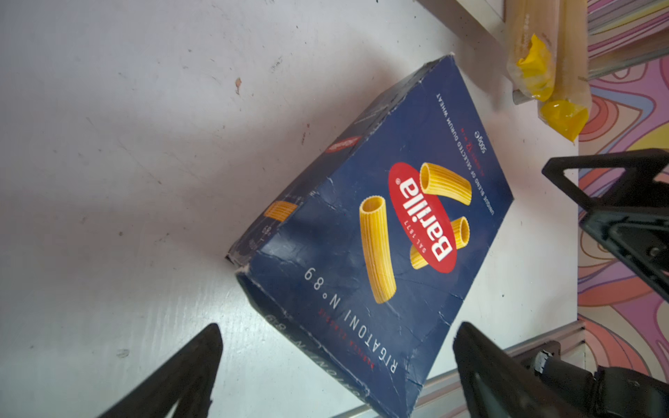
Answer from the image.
* **the box at (x=326, y=244) depth along approach from the fingertips:** 3.8 centimeters
* **hand lateral shift for the box at (x=326, y=244):** left by 0.4 centimeters
